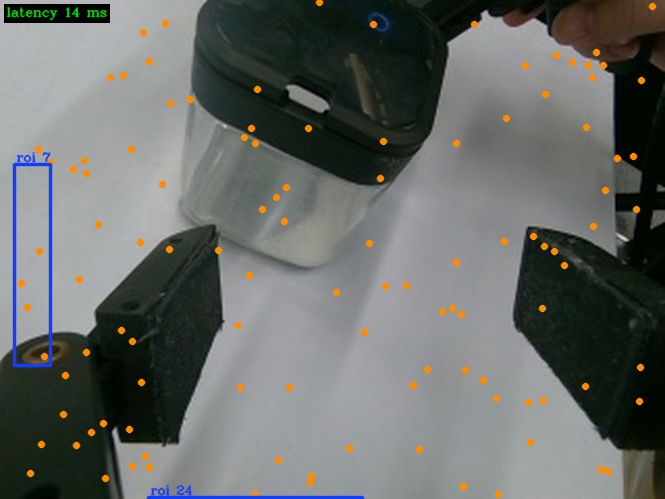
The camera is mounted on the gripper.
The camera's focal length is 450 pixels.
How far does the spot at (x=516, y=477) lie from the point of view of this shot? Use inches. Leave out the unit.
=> 7.4
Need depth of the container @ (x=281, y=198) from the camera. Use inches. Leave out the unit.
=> 6.1
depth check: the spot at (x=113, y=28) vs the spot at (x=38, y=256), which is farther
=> spot at (x=113, y=28)
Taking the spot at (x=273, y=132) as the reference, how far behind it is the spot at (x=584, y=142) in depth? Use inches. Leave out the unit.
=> 7.6
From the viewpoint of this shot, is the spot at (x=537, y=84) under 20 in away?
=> yes
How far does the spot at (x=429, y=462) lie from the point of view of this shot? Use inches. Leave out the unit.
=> 7.0
